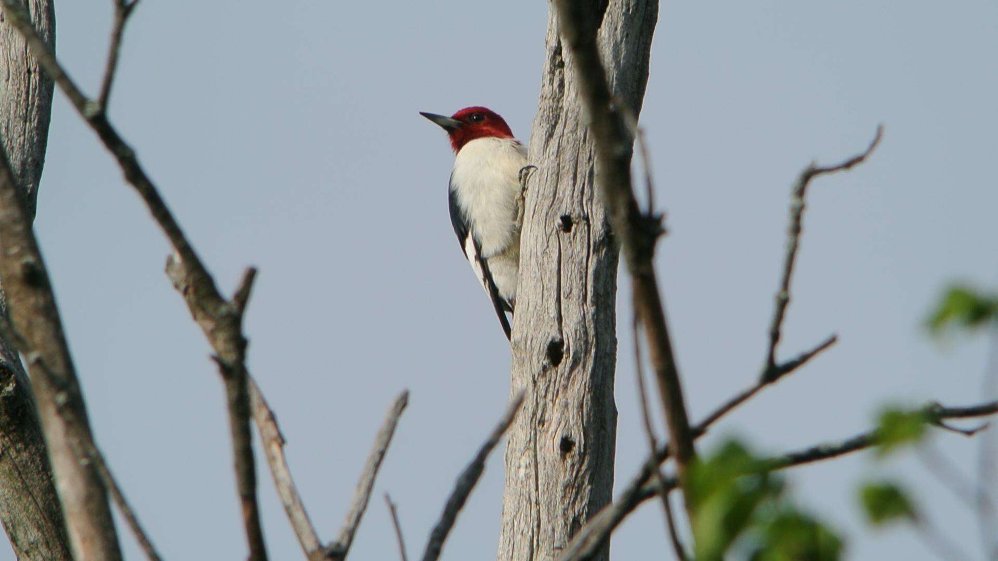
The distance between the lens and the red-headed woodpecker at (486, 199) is 122.3 cm.
